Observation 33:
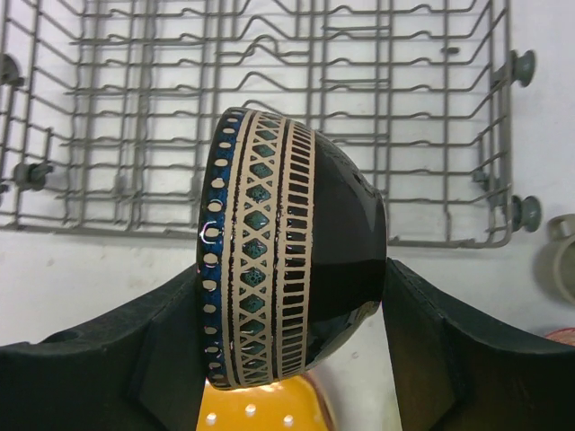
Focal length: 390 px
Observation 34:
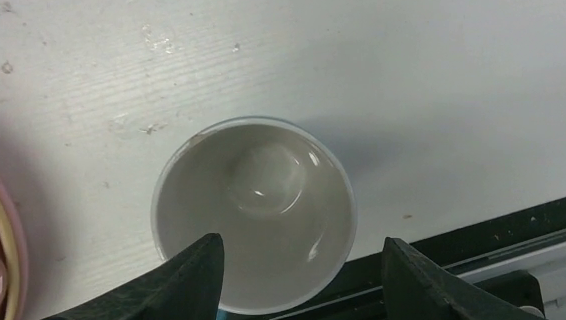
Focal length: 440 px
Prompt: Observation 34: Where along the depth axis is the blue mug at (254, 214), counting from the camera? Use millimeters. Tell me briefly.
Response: 275 millimeters or so.

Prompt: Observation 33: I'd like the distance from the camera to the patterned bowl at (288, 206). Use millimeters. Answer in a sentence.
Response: The patterned bowl at (288, 206) sits about 113 millimeters away.

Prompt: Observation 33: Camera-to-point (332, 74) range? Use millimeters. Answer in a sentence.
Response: The depth is 411 millimeters.

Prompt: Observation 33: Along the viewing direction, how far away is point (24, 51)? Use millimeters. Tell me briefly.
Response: 462 millimeters.

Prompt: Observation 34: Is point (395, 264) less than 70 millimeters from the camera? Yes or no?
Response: No

